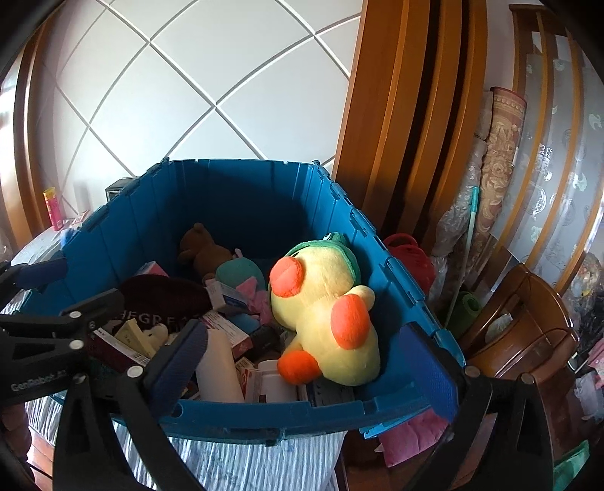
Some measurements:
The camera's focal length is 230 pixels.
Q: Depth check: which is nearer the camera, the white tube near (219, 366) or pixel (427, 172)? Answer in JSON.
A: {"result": "white tube near (219, 366)"}
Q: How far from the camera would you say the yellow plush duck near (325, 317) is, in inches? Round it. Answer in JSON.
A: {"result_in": 8}
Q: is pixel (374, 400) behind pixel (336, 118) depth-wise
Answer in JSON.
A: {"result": false}
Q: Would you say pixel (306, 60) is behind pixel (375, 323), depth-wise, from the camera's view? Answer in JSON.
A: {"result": true}
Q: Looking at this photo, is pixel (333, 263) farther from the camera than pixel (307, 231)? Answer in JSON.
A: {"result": false}
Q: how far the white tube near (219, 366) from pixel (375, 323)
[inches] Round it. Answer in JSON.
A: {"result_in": 7}
